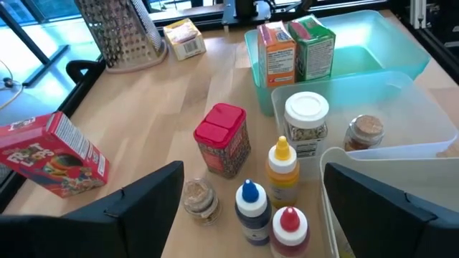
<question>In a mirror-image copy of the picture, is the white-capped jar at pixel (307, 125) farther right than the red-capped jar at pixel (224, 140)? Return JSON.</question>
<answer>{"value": "no"}</answer>
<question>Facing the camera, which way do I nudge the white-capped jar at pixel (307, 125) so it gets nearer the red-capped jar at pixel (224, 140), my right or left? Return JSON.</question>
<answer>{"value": "right"}</answer>
